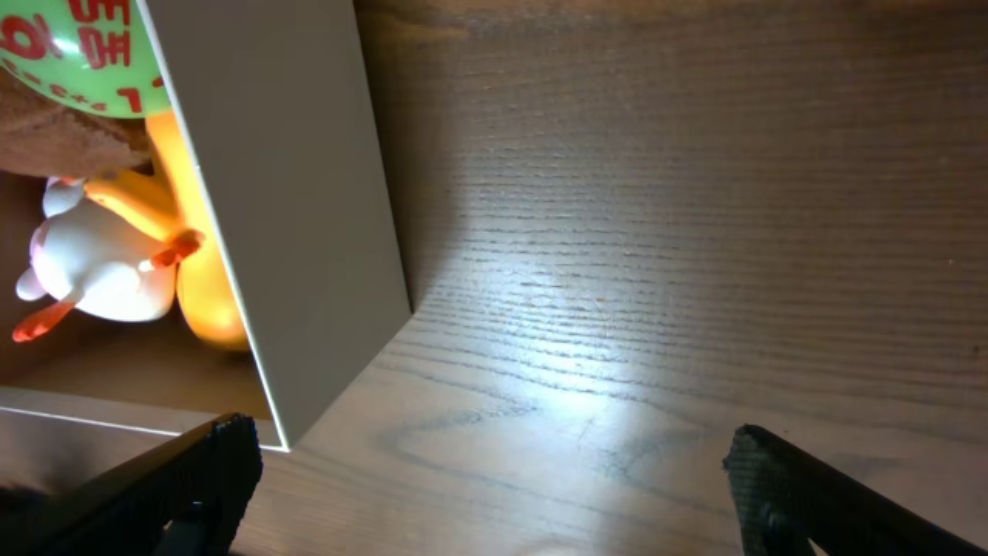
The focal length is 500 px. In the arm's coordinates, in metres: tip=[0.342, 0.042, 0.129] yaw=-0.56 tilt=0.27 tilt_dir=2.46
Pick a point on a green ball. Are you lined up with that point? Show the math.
Green ball: at (77, 53)
Where the gripper would land: (575, 235)
Gap right in the image ≈ -0.141 m
Gap up in the image ≈ 0.072 m
Image right, in the arm's axes = (cos(yaw), sin(yaw)) = (cos(-0.56), sin(-0.56)) = (0.847, -0.531)
Image up, in the arm's axes = (-sin(yaw), cos(yaw)) = (0.531, 0.847)
Move = gap right × image right + gap up × image up = -0.141 × (0.847, -0.531) + 0.072 × (0.531, 0.847) = (-0.081, 0.136) m
New position = tip + move = (0.342, 0.042) + (-0.081, 0.136) = (0.261, 0.178) m
Length of the move = √((-0.081)² + 0.136²) = 0.158 m
Lined up (within 0.02 m)? 0.158 ≥ 0.02, so no
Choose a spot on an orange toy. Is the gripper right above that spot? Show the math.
Orange toy: at (162, 210)
Where the gripper would land: (575, 235)
Gap right in the image ≈ -0.154 m
Gap up in the image ≈ 0.017 m
Image right, in the arm's axes = (cos(yaw), sin(yaw)) = (cos(-0.56), sin(-0.56)) = (0.847, -0.531)
Image up, in the arm's axes = (-sin(yaw), cos(yaw)) = (0.531, 0.847)
Move = gap right × image right + gap up × image up = -0.154 × (0.847, -0.531) + 0.017 × (0.531, 0.847) = (-0.121, 0.096) m
New position = tip + move = (0.342, 0.042) + (-0.121, 0.096) = (0.221, 0.138) m
Length of the move = √((-0.121)² + 0.096²) = 0.154 m
Lined up (within 0.02 m)? 0.154 ≥ 0.02, so no
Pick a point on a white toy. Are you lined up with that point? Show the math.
White toy: at (101, 269)
Where the gripper would land: (575, 235)
Gap right in the image ≈ -0.177 m
Gap up in the image ≈ -0.004 m
Image right, in the arm's axes = (cos(yaw), sin(yaw)) = (cos(-0.56), sin(-0.56)) = (0.847, -0.531)
Image up, in the arm's axes = (-sin(yaw), cos(yaw)) = (0.531, 0.847)
Move = gap right × image right + gap up × image up = -0.177 × (0.847, -0.531) + (-0.004) × (0.531, 0.847) = (-0.152, 0.091) m
New position = tip + move = (0.342, 0.042) + (-0.152, 0.091) = (0.190, 0.133) m
Length of the move = √((-0.152)² + 0.091²) = 0.177 m
Lined up (within 0.02 m)? 0.177 ≥ 0.02, so no
